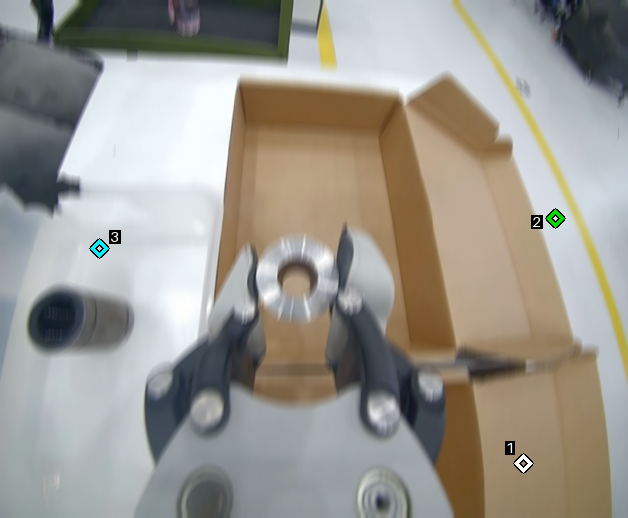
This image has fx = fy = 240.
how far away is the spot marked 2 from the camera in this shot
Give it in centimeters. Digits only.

118.2

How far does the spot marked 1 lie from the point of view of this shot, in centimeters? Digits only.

19.8

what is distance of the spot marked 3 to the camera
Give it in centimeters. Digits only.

26.3

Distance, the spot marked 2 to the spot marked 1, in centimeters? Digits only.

156.9

